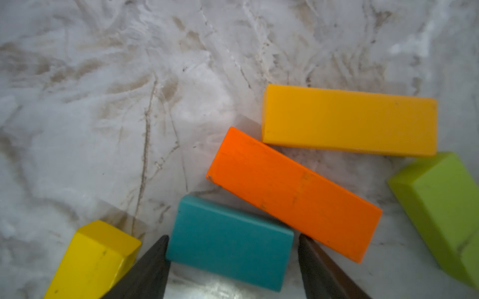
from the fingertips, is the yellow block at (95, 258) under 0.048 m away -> Nope
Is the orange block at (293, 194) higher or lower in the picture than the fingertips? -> In the picture, the orange block at (293, 194) appears higher than the fingertips.
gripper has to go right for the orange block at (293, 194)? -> Yep
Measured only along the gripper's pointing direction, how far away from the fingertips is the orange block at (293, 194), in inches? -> 0.2 in more.
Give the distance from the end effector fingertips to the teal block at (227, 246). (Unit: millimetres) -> Estimated at 14 mm.
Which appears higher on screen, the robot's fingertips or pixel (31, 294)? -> The robot's fingertips are higher in the frame.
